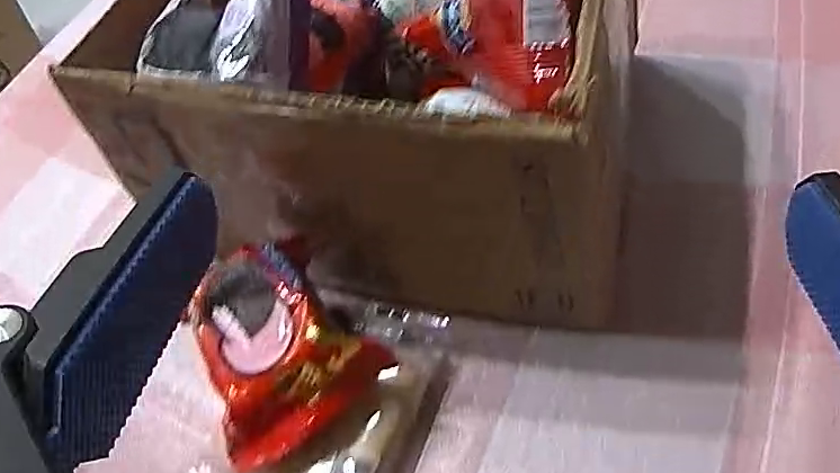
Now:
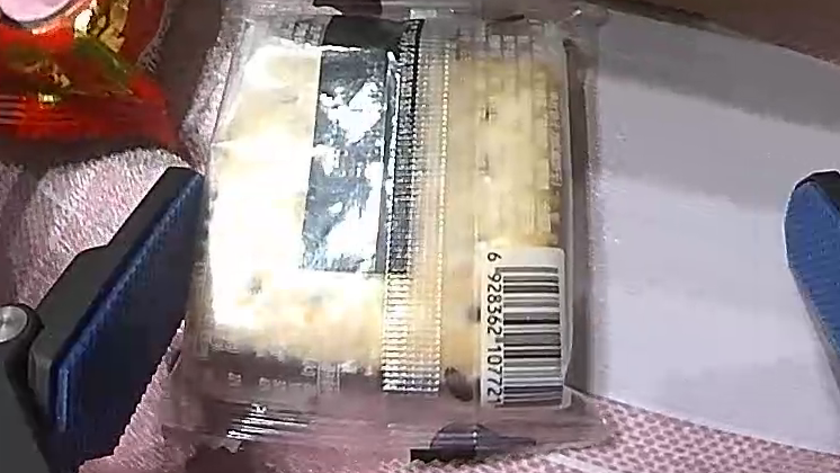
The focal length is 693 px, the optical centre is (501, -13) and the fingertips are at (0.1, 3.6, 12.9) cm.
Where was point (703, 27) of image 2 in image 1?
[601, 333]
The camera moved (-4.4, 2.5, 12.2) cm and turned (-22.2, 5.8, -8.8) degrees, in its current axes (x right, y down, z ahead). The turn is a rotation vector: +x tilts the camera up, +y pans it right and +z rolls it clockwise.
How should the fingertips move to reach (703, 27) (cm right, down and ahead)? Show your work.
In image 1: (601, 333)
Lens distortion: noticeable, but triangulation still works here
Without the rotation = (601, 333) rotated by (22.2, -5.8, 8.8) degrees = (494, 44)
Shift in x = 494 - 703 = -209 px
Pixels from centre = 494 - 501 = -7 px
Depth = (focal length × move right - pixels from centre × move ahead) / shift = (693 × (-4.4) - (-7) × 12.2) / (-209) = (-3049.2 - (-85.4)) / (-209) = -2963.8 / (-209) = 14.2 cm
Right of the camera ≈ 4.3 cm
Down from the camera ≈ 0.8 cm
Offset = (right, down, depth) - fingertips = (4.3, 0.8, 14.2) - (0.1, 3.6, 12.9) = (4.2, -2.8, 1.3) cm
Would the fingertips close on that exact spot? no
